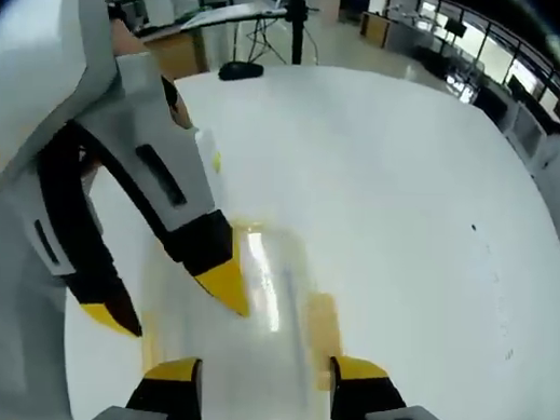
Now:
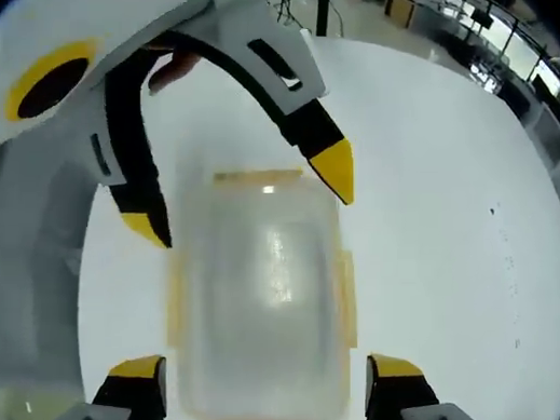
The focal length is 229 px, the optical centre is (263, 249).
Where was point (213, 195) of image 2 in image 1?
hidden
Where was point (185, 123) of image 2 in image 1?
hidden
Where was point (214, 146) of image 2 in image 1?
hidden
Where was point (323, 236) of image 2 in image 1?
[294, 279]
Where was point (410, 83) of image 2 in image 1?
[385, 105]
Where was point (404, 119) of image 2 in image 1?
[378, 145]
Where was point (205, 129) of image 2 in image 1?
hidden
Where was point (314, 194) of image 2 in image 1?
[284, 236]
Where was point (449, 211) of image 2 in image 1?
[427, 236]
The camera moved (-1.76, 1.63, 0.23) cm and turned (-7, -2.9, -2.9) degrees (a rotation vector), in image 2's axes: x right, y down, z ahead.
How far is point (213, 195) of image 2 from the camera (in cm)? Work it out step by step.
In image 1: hidden, so can't triangulate
Depth by eye ≈ 23.6 cm
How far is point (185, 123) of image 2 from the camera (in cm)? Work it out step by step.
In image 1: hidden, so can't triangulate
Depth by eye ≈ 27.6 cm
